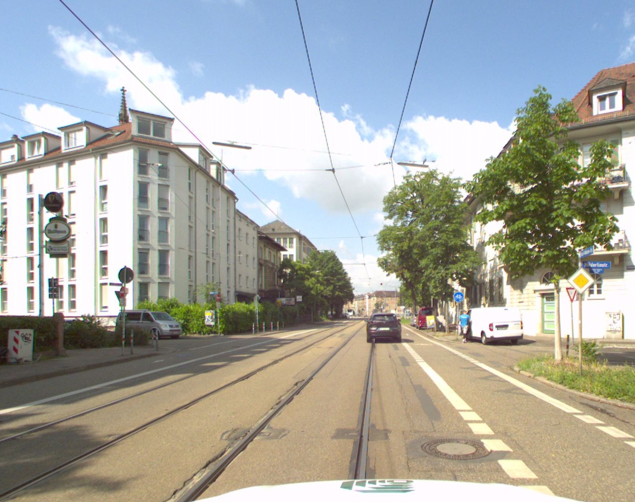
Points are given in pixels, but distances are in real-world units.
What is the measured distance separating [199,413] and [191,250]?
37888 mm

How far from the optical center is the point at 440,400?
23.2ft

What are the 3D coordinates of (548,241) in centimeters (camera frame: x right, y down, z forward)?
(617, -27, 1136)

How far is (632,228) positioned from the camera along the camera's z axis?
21069 mm

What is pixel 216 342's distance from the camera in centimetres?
2663

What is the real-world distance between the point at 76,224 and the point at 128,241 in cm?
654

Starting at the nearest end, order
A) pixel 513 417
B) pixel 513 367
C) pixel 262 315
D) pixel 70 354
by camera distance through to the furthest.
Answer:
pixel 513 417, pixel 513 367, pixel 70 354, pixel 262 315

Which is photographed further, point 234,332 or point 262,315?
point 262,315

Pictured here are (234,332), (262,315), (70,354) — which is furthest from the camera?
(262,315)

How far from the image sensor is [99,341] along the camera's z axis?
2203 cm

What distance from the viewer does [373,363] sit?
13044 mm

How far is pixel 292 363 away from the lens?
13.4m

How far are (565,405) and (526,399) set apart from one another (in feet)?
2.20

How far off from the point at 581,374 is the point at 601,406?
2.03 m

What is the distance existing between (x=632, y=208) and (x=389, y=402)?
20.9 m

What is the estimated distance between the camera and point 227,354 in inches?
680

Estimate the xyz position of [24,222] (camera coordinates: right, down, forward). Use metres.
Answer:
(-26.52, -2.24, 45.33)

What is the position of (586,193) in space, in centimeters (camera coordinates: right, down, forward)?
(626, -133, 991)

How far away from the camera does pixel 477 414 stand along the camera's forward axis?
20.0 ft

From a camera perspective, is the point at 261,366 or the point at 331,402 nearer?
the point at 331,402

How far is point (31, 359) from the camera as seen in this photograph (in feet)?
48.2

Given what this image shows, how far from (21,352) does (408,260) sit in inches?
973

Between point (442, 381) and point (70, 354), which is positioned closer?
point (442, 381)
